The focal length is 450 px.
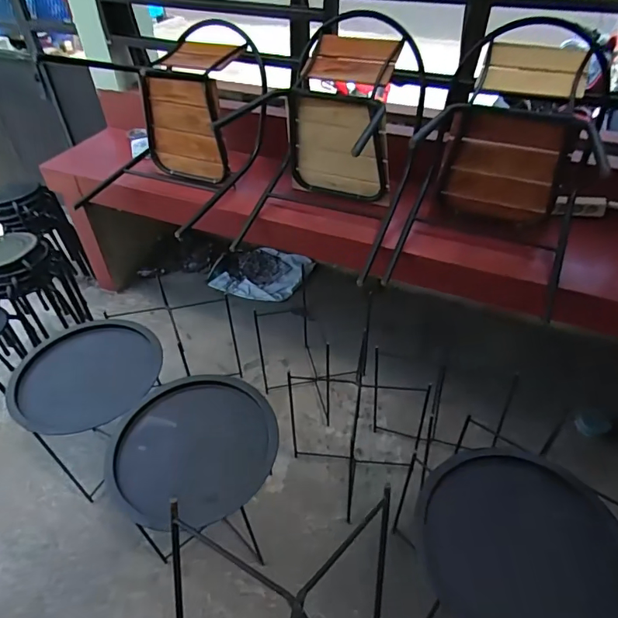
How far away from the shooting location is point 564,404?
1.815m

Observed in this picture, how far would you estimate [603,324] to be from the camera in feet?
5.621

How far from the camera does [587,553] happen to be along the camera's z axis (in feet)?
3.431

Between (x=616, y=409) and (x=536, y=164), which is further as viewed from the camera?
(x=616, y=409)

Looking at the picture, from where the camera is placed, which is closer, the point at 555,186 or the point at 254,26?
the point at 555,186

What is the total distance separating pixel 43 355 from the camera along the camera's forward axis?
160.0 centimetres

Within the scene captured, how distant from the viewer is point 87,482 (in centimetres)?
170.4

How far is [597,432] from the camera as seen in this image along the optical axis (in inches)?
70.75

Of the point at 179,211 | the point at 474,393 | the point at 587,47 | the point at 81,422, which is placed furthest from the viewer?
the point at 179,211

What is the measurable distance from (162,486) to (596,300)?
1618mm

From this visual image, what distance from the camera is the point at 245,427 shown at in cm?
135.0

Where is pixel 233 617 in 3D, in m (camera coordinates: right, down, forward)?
(-0.236, 0.962, 1.414)

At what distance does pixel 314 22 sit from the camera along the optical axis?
1.892 m

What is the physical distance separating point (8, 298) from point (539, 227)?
212.6cm

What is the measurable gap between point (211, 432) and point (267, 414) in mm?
172

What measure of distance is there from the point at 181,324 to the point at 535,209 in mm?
1567

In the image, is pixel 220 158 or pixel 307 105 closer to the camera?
pixel 307 105

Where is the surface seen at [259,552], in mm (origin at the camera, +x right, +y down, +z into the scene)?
(-158, 783, 1457)

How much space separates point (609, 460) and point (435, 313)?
0.892 meters

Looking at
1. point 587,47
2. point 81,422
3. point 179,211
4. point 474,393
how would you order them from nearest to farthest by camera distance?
point 587,47, point 81,422, point 474,393, point 179,211

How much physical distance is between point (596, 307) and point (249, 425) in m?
1.351

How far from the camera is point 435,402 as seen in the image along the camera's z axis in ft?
6.161

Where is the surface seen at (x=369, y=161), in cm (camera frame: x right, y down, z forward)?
(22.1, -54.0, 165.1)
